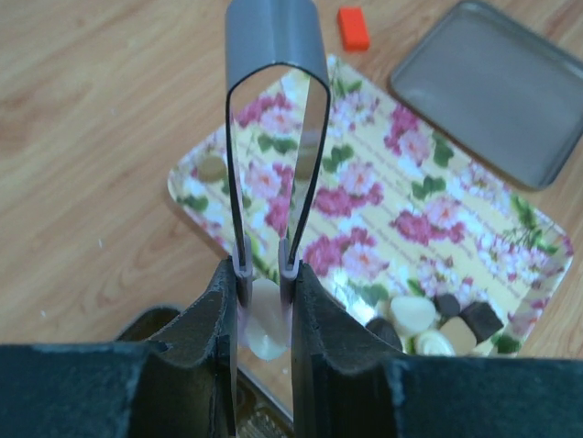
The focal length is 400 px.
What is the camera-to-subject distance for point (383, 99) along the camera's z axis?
0.385m

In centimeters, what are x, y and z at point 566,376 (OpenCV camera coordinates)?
(2.4, 1.4, 3.5)

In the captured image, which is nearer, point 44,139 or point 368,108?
point 44,139

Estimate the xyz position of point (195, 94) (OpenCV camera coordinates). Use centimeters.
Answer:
(-9.1, -11.8, 37.2)

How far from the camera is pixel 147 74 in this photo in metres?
0.372

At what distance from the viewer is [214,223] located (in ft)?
1.062

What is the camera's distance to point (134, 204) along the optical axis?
323 mm

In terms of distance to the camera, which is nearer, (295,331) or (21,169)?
(295,331)

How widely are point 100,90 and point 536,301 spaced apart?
0.420 meters

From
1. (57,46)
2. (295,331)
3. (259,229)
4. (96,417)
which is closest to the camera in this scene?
(96,417)

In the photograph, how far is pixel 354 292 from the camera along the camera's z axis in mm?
316

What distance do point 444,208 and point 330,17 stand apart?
241 mm

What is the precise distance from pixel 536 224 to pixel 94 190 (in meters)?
0.383

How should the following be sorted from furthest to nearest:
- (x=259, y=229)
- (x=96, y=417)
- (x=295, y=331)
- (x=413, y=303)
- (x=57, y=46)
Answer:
(x=57, y=46) > (x=259, y=229) > (x=413, y=303) > (x=295, y=331) > (x=96, y=417)

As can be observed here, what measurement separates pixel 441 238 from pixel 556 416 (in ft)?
1.084

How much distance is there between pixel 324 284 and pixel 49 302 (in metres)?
0.209

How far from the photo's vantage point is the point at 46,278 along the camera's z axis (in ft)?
0.953

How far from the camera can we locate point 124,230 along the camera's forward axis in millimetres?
313

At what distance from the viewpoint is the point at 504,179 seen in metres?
0.384

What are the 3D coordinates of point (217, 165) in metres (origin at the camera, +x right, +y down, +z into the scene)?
(-0.062, -0.044, 0.329)

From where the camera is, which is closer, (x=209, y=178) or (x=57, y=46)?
(x=209, y=178)

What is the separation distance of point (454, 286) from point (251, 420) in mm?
192

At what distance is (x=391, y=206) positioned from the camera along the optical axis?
35.0cm
